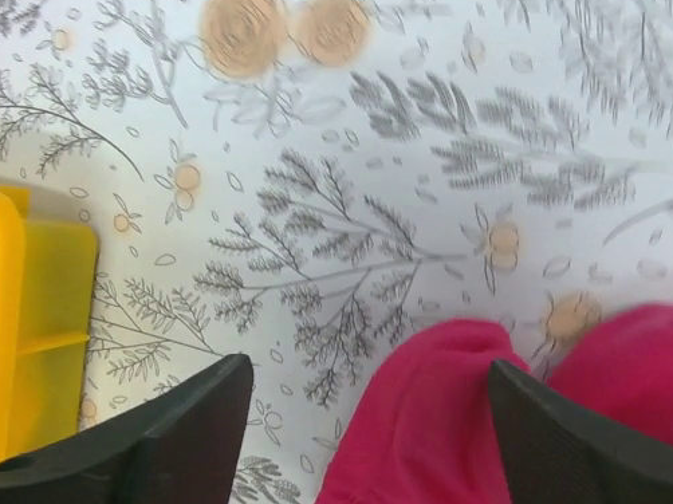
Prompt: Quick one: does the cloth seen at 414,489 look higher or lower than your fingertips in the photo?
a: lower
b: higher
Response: a

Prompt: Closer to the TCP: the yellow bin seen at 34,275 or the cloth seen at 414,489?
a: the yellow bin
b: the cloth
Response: b

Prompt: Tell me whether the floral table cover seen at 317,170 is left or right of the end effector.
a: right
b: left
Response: b

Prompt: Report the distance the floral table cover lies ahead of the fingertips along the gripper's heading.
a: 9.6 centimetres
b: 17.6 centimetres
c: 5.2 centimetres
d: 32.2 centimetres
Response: a

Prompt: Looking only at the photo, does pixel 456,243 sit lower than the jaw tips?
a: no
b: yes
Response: a

